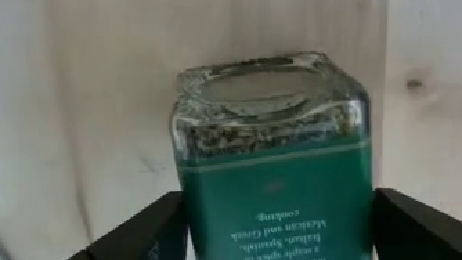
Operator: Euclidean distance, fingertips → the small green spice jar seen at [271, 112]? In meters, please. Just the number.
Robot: 0.032
